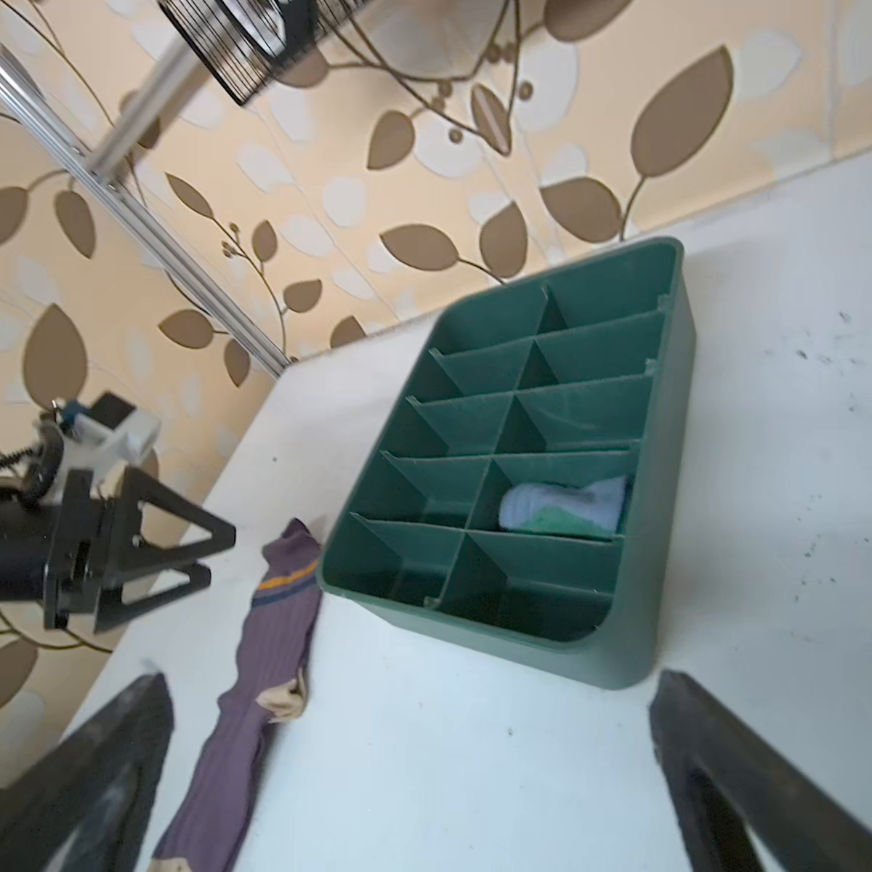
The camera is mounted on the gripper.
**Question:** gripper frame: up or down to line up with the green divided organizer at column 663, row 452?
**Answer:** down

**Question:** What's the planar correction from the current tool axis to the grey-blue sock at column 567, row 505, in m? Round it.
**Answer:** 0.10 to the right; 0.09 down

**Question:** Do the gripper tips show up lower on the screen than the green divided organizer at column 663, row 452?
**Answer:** yes

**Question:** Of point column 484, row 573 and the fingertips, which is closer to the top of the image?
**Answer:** point column 484, row 573

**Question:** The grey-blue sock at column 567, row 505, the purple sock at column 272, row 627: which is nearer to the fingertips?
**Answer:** grey-blue sock

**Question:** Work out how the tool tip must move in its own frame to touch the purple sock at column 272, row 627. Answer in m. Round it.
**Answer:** 0.14 to the left; 0.30 down; 0.29 forward

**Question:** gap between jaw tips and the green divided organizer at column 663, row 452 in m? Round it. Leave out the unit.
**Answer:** 0.26

